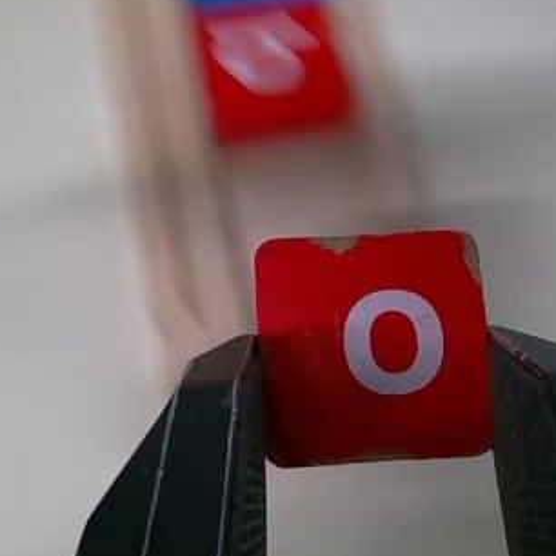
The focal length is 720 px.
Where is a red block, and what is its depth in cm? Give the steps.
Location: (375, 335)
Edges: (263, 354), (488, 341)
Span in the image = sqrt((488 - 263)**2 + (354 - 341)**2) = 225 px
Physical span ~ 3.0 cm
Depth = focal length * physical span / span in the image = 720 * 3.0 / 225 = 9.6 cm
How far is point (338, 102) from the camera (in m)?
0.15
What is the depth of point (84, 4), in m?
0.16
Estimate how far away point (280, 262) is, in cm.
10.0
